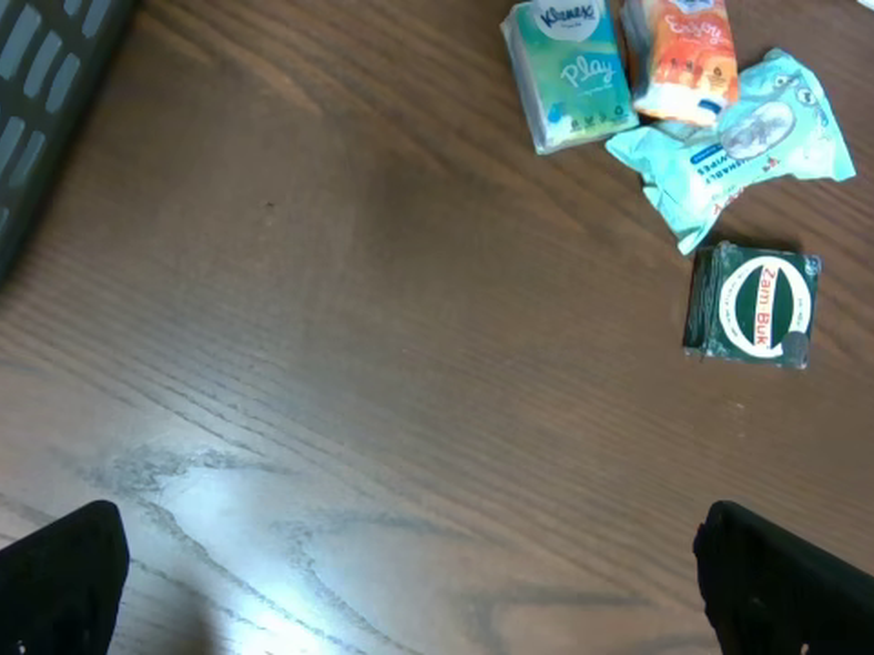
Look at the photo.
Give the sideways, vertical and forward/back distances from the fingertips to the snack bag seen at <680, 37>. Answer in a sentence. From the current fingertip position, the snack bag seen at <680, 37> is reached by moving 13.4 centimeters to the right, 7.4 centimeters up and 25.2 centimeters forward.
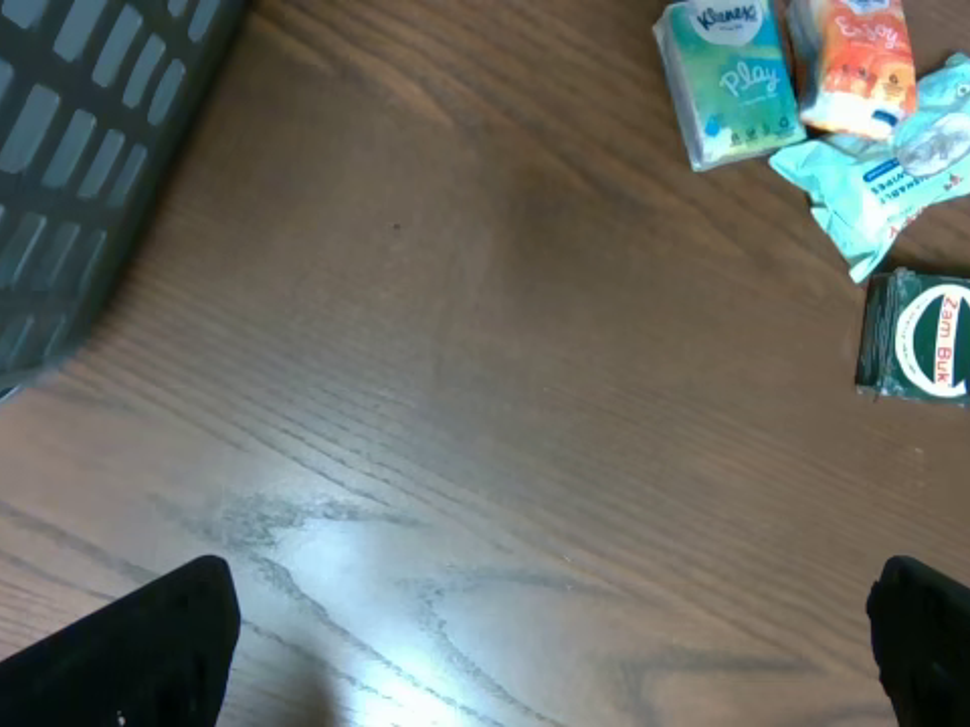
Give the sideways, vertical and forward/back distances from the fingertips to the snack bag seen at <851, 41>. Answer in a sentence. From the current fingertip position, the snack bag seen at <851, 41> is reached by moving 13.4 centimeters to the right, 7.4 centimeters up and 25.2 centimeters forward.
